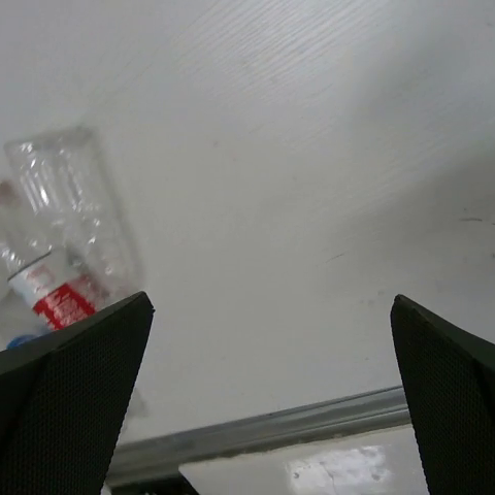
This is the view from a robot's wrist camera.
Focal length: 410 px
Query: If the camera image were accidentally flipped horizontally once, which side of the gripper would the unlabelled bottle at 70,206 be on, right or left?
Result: right
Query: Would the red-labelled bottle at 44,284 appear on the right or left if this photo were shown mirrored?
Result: right
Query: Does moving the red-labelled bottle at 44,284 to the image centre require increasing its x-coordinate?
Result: yes
